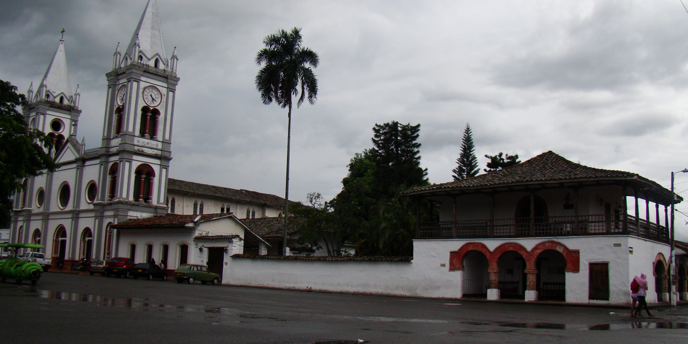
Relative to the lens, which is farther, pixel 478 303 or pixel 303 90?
pixel 303 90

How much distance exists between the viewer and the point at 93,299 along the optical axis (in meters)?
14.5

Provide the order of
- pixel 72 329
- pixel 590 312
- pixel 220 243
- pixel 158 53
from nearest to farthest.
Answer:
pixel 72 329 → pixel 590 312 → pixel 220 243 → pixel 158 53

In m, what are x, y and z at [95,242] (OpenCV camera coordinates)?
(-19.44, 5.49, 43.69)

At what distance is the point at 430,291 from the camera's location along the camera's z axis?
25641 millimetres

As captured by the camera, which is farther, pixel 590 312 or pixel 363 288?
pixel 363 288

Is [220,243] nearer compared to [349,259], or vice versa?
[349,259]

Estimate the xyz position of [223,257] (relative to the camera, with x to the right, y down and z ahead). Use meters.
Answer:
(-7.38, 5.24, 34.16)

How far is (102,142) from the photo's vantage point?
45.1 meters

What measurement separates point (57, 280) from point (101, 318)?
17102 millimetres

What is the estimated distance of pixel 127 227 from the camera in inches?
1582

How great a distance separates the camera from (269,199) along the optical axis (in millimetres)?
60094

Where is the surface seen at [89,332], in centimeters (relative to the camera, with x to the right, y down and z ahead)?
(-371, 235, 815)

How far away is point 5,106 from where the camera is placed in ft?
83.5

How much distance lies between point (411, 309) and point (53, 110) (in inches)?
2012

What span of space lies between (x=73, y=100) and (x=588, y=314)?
55063mm

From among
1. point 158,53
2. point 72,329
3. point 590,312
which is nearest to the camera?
point 72,329

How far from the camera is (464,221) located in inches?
1051

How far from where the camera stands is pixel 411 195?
27.0m

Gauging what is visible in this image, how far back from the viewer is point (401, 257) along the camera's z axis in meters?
26.6

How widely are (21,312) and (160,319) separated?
2.79 meters

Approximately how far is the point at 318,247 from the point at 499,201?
16.9m

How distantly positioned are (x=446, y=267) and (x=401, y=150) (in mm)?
24024
